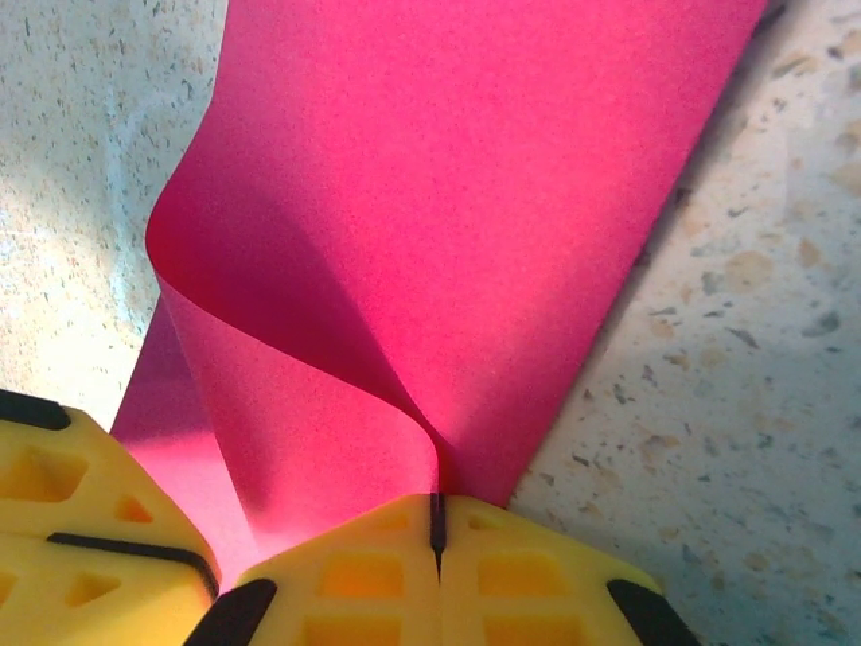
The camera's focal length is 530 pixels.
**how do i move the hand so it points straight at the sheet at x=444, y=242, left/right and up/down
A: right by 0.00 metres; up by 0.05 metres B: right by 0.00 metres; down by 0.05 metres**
A

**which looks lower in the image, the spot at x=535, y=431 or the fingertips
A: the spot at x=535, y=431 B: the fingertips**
B

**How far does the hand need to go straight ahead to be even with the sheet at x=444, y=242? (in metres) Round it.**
0.01 metres

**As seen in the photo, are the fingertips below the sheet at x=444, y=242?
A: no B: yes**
B

